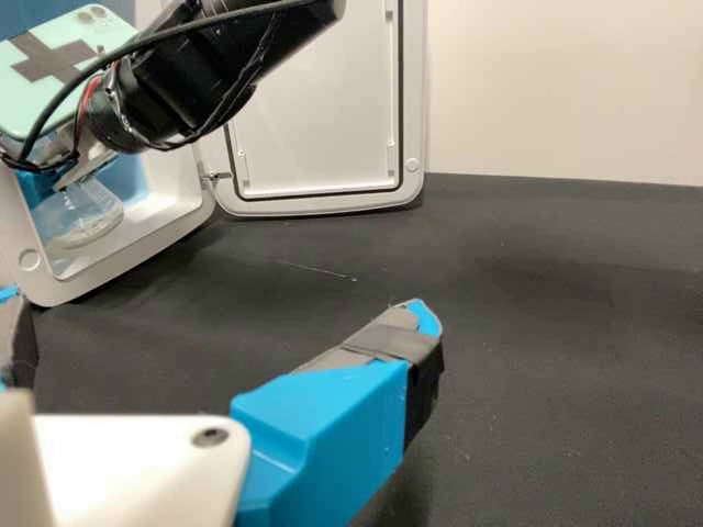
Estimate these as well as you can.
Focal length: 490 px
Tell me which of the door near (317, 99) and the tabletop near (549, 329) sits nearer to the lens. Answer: the tabletop
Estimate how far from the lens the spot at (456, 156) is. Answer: roughly 73.0 cm
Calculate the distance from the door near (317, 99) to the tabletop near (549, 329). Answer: roughly 36.6 cm
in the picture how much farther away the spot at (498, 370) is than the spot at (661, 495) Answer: roughly 9.1 cm
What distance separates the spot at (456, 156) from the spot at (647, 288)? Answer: roughly 35.9 cm
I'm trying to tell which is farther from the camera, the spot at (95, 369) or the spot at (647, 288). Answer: the spot at (647, 288)
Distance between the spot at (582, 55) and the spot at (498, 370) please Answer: roughly 47.4 cm
